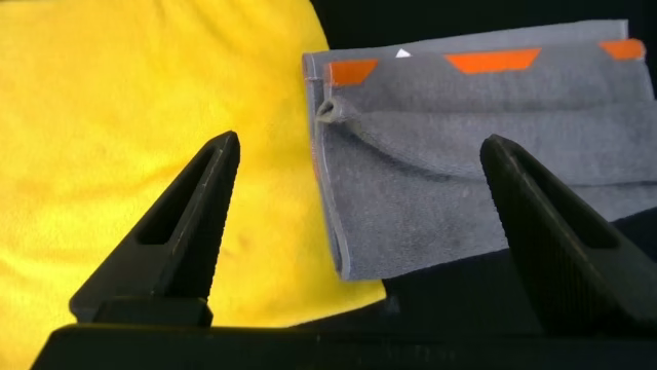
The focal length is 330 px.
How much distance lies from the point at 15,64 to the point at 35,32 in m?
0.026

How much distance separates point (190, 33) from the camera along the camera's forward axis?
0.243 metres

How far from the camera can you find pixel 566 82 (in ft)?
0.972

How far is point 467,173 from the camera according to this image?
26.9cm

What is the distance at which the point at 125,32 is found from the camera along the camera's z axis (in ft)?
0.775

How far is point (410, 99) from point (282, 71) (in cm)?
10.5

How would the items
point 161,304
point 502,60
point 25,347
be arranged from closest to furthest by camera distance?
point 161,304 < point 25,347 < point 502,60

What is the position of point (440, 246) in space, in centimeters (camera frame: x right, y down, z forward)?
(9.3, 4.9, 25.8)

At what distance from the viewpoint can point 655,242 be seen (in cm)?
29.6

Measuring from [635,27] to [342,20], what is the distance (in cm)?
29.1

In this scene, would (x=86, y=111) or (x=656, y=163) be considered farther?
(x=656, y=163)

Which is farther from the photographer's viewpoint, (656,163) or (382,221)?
(656,163)

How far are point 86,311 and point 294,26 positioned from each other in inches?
9.57

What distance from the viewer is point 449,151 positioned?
0.270 m

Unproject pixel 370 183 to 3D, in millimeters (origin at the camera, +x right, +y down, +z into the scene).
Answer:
(37, 0, 256)

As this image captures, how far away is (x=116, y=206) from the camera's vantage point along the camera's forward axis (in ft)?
0.742

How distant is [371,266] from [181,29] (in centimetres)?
22.2

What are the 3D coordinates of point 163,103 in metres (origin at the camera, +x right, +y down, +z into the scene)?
(-0.114, -0.058, 0.237)

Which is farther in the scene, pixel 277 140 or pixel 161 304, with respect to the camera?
pixel 277 140

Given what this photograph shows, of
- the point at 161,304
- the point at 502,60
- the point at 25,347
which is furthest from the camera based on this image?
the point at 502,60

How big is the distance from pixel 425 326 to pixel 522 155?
194 mm

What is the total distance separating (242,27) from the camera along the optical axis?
25.0 centimetres

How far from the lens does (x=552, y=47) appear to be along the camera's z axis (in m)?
0.299
